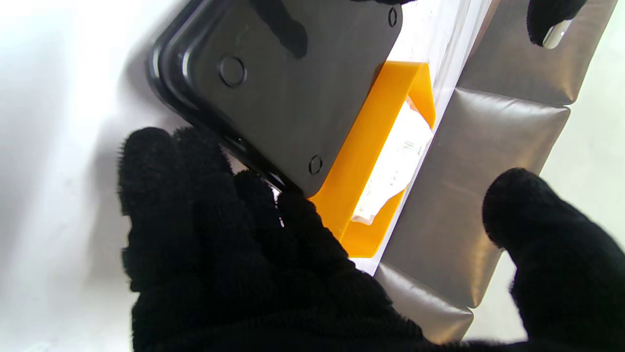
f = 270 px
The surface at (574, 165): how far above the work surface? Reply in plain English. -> It's 22.2cm up.
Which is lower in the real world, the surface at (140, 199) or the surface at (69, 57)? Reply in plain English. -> It's the surface at (69, 57).
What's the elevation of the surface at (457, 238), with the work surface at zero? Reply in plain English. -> Its height is 11.1cm.
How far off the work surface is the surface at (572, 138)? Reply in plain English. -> Its height is 20.6cm.
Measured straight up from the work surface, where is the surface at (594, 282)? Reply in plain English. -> It's 15.6cm up.
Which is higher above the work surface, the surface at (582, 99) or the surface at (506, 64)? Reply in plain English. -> It's the surface at (582, 99).
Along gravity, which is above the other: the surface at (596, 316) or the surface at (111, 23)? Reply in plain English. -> It's the surface at (596, 316).
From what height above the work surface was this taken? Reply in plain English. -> It's 13.4cm up.
